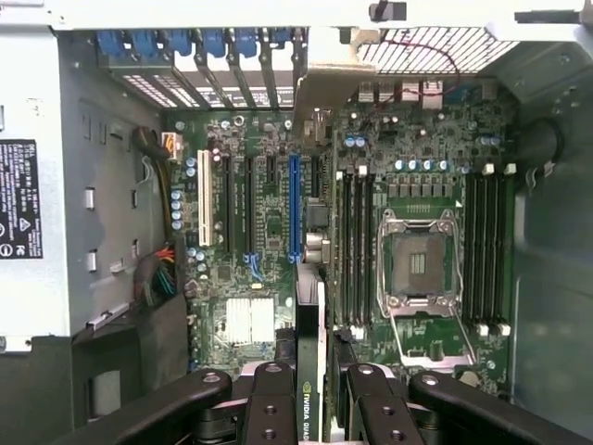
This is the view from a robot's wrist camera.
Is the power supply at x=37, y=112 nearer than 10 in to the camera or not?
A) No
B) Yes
B) Yes
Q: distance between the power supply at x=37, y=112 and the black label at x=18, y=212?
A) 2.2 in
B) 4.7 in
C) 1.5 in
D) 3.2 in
A) 2.2 in
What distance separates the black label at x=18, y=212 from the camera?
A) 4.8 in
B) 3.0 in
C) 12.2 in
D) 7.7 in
D) 7.7 in
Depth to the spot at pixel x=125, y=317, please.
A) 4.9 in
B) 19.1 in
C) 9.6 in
C) 9.6 in
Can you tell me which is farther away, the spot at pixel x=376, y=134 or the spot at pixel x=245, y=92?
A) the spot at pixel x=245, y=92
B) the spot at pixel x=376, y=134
B) the spot at pixel x=376, y=134
